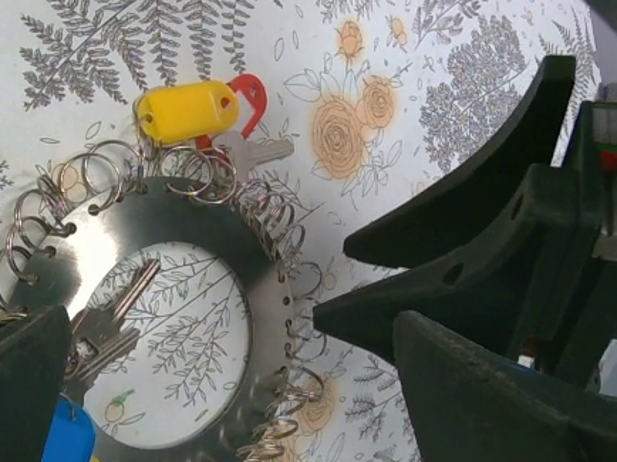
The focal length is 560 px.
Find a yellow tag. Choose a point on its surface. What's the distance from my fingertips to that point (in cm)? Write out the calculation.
Where the fingertips would meet: pixel (229, 321), depth ≈ 14.9 cm
Yellow tag: pixel (184, 113), depth ≈ 22.9 cm
Forward = object depth - fingertip depth = 22.9 - 14.9 = 8.0 cm
Right of the fingertips ≈ -1.9 cm
Down from the fingertips ≈ -7.6 cm
Total distance = sqrt(forward^2 + right^2 + down^2) = sqrt(8.0^2 + (-1.9)^2 + (-7.6)^2) = 11.2 cm
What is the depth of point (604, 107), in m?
0.168
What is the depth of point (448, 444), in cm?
11.2
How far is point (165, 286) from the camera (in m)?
0.235
